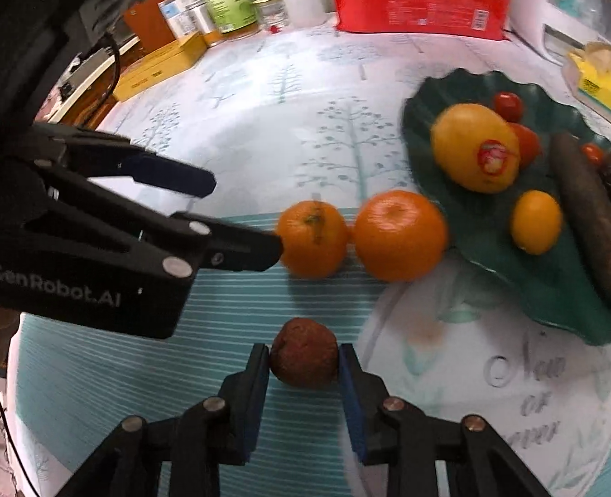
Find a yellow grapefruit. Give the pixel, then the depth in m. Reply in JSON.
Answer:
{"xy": [473, 146], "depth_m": 0.118}

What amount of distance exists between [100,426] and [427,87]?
36.0 cm

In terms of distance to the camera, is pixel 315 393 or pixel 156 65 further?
pixel 156 65

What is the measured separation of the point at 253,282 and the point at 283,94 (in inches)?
7.78

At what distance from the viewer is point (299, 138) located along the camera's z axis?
20.9 cm

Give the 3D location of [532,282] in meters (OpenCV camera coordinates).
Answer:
(0.118, 0.014, 0.107)

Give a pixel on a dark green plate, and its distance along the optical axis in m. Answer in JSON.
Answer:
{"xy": [445, 99], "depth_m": 0.178}

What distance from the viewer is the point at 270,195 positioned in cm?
18.6

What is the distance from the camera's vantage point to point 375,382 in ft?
0.285

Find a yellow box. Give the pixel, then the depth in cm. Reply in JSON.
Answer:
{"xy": [161, 64], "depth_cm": 35.9}

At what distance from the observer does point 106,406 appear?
13.8cm

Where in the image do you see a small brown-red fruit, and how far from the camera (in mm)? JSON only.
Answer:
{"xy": [303, 353], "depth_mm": 105}

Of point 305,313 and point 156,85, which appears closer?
point 305,313

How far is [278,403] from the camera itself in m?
0.123

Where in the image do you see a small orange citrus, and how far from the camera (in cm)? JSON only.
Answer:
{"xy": [534, 220], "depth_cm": 10.9}

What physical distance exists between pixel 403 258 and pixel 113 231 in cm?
10.8

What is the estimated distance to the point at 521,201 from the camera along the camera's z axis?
0.117 meters

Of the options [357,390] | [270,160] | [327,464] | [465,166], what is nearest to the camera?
[357,390]

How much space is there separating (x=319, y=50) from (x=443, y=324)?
1.143 feet

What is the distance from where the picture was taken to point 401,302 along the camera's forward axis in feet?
0.443

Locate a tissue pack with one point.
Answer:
[605, 80]

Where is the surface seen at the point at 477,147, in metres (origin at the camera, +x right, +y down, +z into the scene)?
(0.089, -0.055, 0.118)

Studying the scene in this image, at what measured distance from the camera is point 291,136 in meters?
0.212
